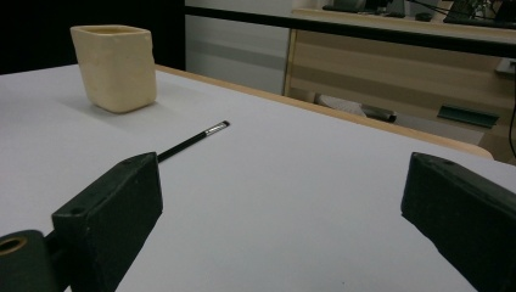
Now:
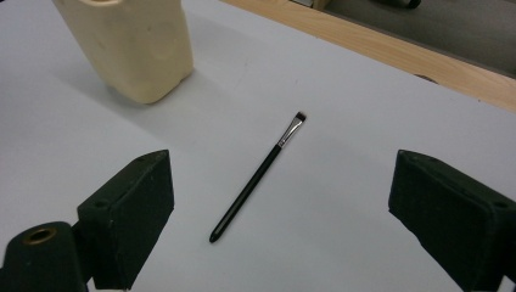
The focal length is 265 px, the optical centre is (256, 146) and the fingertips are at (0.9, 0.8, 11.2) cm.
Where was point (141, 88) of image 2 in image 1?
[115, 97]
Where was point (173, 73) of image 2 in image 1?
[140, 95]
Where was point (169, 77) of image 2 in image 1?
[137, 96]
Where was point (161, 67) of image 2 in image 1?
[131, 86]
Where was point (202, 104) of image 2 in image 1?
[157, 116]
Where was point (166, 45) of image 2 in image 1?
[137, 72]
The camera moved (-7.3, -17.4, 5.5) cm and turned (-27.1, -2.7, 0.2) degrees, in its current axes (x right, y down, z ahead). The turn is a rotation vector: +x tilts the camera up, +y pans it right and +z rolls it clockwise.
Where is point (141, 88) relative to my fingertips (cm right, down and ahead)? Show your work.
In image 1: (115, 97)
Lens distortion: small
With the camera's turn undone = (115, 97) rotated by (27.1, 2.7, -0.2) degrees = (100, -53)
Parallax in y = -53 - 88 = -141 px
Pixels from centre = -53 - 146 = -199 px
Depth = (focal length × move down - pixels from centre × move ahead) / parallax = (265 × (-17.4) - (-199) × 5.5) / (-141) = (-4611 - (-1094.5)) / (-141) = -3516.5 / (-141) = 24.9 cm
Right of the camera = (x - centre x) × depth / focal length = (141 - 256) × 24.9 / 265 = -10.8 cm
Down from the camera = (y - centre y) × depth / focal length = (88 - 146) × 24.9 / 265 = -5.4 cm
Offset = (right, down, depth) - fingertips = (-10.8, -5.4, 24.9) - (0.9, 0.8, 11.2) = (-11.7, -6.2, 13.7) cm
Between the fingers? no
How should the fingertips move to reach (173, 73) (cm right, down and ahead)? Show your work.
In image 1: (140, 95)
Lens distortion: small
With the camera's turn undone = (140, 95) rotated by (27.1, 2.7, -0.2) degrees = (128, -57)
Parallax in y = -57 - 73 = -130 px
Pixels from centre = -57 - 146 = -203 px
Depth = (focal length × move down - pixels from centre × move ahead) / parallax = (265 × (-17.4) - (-203) × 5.5) / (-130) = (-4611 - (-1116.5)) / (-130) = -3494.5 / (-130) = 26.9 cm
Right of the camera = (x - centre x) × depth / focal length = (173 - 256) × 26.9 / 265 = -8.4 cm
Down from the camera = (y - centre y) × depth / focal length = (73 - 146) × 26.9 / 265 = -7.4 cm
Offset = (right, down, depth) - fingertips = (-8.4, -7.4, 26.9) - (0.9, 0.8, 11.2) = (-9.3, -8.2, 15.7) cm
Between the fingers? no
